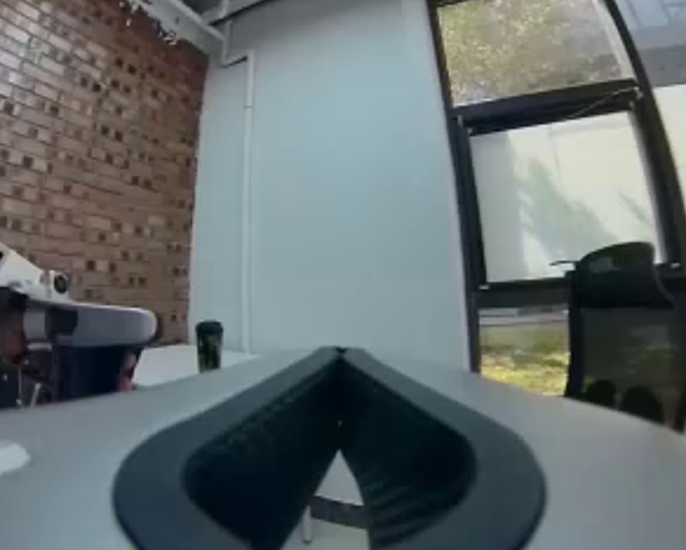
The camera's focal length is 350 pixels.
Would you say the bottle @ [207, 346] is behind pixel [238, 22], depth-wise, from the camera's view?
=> No.
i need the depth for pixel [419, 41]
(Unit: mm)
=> Around 1283 millimeters.
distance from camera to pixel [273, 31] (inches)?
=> Around 64.0 inches.
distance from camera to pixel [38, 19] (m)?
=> Around 0.913 meters.
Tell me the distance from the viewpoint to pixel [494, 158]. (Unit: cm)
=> Around 149.6 centimeters.
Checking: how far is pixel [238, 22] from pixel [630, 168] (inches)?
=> Around 89.4 inches.
